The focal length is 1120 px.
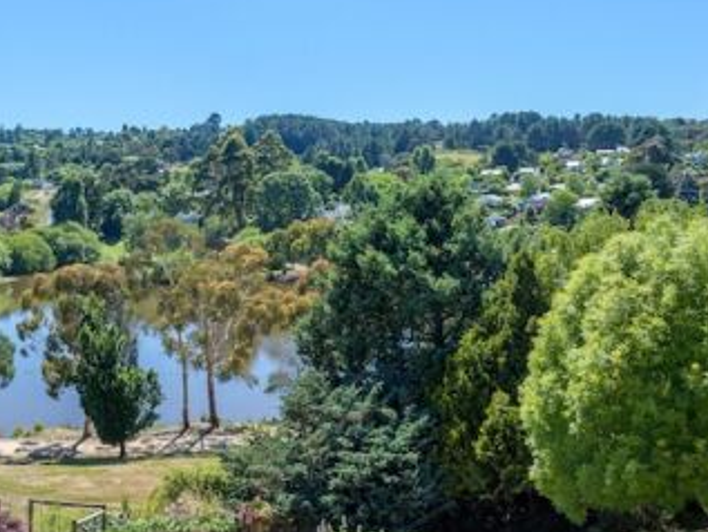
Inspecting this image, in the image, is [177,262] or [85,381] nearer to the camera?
[85,381]

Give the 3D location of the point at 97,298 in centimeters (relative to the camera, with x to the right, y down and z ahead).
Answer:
(-938, 119, 4145)

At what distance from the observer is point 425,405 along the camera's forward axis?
22399mm

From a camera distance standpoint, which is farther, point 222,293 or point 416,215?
point 222,293

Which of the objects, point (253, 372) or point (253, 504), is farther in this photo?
point (253, 372)

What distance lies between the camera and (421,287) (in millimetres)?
23442

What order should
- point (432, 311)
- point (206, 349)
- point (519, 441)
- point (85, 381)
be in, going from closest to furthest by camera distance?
point (519, 441) < point (432, 311) < point (85, 381) < point (206, 349)

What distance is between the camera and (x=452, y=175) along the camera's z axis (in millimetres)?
24995

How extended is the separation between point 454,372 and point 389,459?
8.59 feet

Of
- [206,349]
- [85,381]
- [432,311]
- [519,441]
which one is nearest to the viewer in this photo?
[519,441]

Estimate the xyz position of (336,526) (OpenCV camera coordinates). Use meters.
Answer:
(-0.31, 4.67, 20.11)

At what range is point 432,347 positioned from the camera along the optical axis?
23.6 meters

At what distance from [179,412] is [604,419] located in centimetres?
3737

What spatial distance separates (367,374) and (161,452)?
16.6 m

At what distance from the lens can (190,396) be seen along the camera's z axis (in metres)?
53.7

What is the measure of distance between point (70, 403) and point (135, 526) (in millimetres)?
35267

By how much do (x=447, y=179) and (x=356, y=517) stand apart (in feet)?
26.5

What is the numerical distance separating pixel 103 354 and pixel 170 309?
23.5 feet

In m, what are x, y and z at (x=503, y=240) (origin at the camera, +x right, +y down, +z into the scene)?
(3.42, -0.59, 25.45)

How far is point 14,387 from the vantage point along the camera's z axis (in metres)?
57.7

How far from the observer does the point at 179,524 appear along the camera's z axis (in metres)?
20.0

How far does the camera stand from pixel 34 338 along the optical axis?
47.2 m

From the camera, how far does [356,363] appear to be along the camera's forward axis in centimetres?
2411
